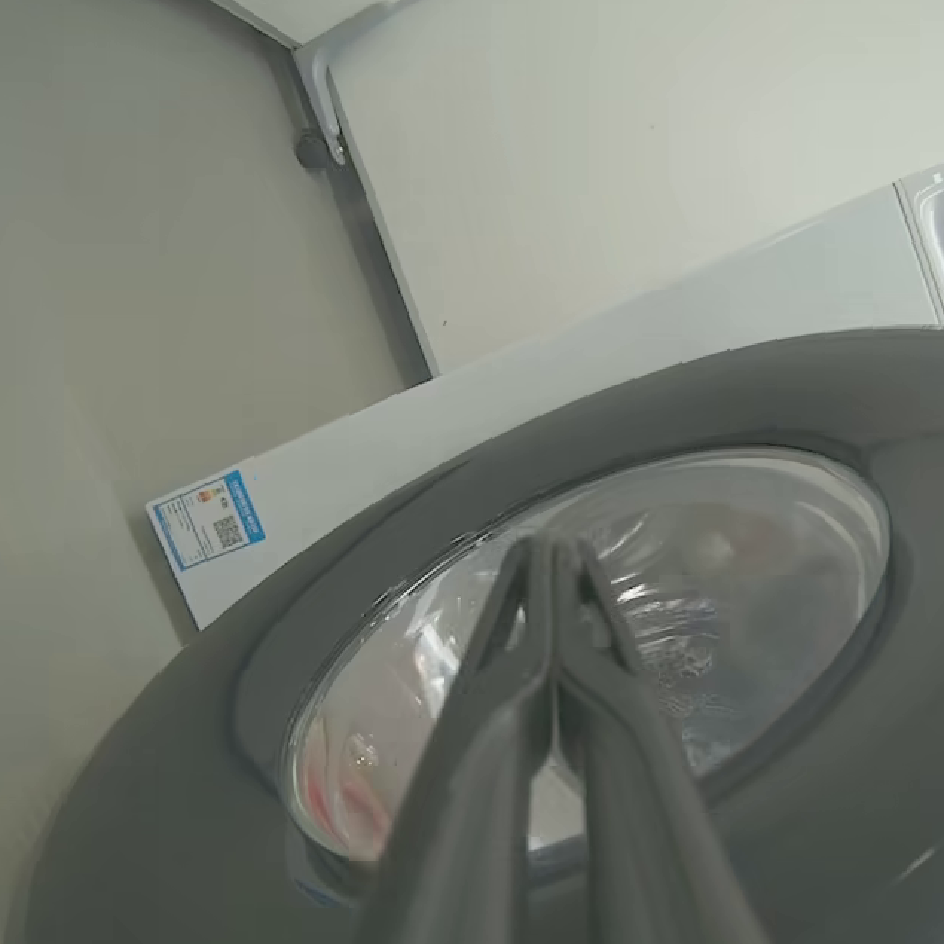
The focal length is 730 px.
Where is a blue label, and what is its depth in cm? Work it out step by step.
Pixel: (211, 521)
Edge pixels: (192, 487), (219, 555)
Size in the image = √((219 − 192)² + (555 − 487)²) = 73 px
Actual size ≈ 6.4 cm
Depth = focal length × actual size / size in the image = 730 × 6.4 / 73 = 64.0 cm
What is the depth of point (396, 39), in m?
1.091
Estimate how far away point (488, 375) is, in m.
0.533
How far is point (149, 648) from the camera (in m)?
0.614
